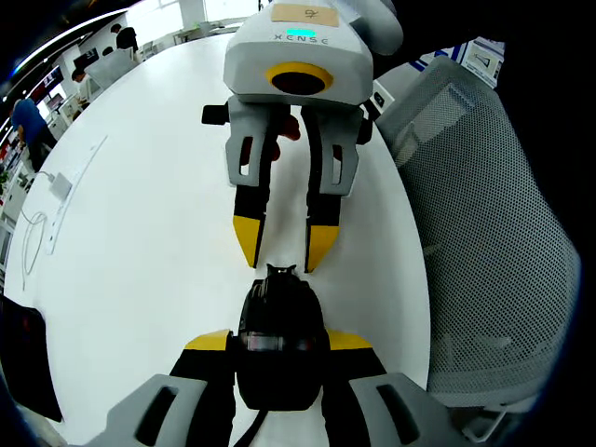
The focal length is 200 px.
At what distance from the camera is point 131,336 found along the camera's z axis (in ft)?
0.458

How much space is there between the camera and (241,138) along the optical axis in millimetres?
122

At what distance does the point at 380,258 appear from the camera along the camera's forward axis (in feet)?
0.610

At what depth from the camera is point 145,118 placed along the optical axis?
28.9cm

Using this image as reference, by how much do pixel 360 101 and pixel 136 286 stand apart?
9.78 inches

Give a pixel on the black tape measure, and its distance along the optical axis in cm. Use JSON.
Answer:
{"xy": [278, 340], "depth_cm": 7.8}

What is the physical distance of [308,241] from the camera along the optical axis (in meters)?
0.150

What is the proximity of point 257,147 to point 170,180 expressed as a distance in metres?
0.158

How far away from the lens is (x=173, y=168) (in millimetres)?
225

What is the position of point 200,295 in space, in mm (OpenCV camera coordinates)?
(-79, 54, 165)

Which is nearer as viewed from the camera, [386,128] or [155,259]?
[155,259]

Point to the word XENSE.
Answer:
[295,37]

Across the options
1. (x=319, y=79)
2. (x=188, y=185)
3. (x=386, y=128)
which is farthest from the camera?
(x=386, y=128)

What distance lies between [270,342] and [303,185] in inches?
6.87

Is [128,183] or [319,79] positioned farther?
[128,183]

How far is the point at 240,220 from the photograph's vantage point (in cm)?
14.7

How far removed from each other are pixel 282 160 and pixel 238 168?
0.113 metres

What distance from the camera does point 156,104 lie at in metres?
0.314

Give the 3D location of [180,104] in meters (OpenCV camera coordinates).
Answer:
(-0.221, -0.275, 0.301)
